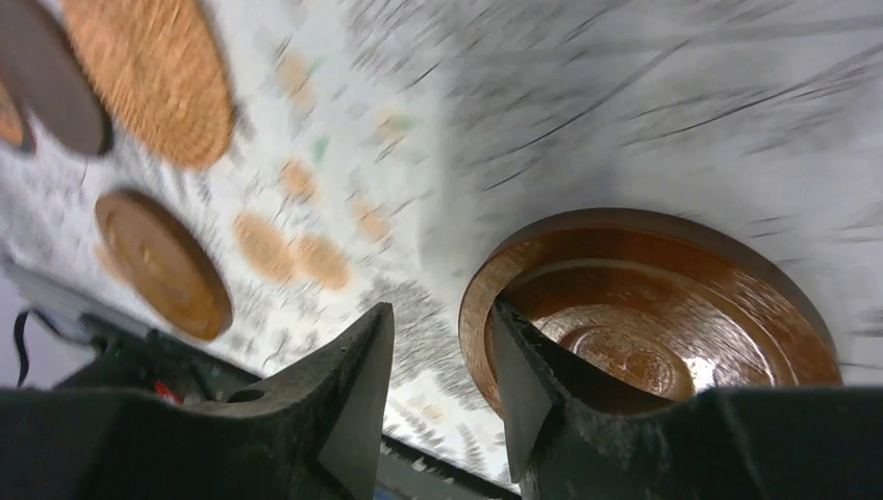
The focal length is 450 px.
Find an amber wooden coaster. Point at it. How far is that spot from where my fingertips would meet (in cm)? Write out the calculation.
Where the fingertips would meet: pixel (443, 310), depth ≈ 14.9 cm
Amber wooden coaster: pixel (645, 291), depth ≈ 12.1 cm
Ahead = object depth - fingertip depth = 12.1 - 14.9 = -2.8 cm
Right of the fingertips ≈ 5.4 cm
Down from the fingertips ≈ -0.9 cm
Total distance = sqrt(ahead^2 + right^2 + down^2) = sqrt((-2.8)^2 + 5.4^2 + (-0.9)^2) = 6.1 cm
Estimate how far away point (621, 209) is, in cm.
12.1
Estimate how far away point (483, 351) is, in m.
0.17
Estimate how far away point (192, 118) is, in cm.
19.0
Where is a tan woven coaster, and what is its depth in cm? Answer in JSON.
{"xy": [145, 49], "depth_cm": 18.2}
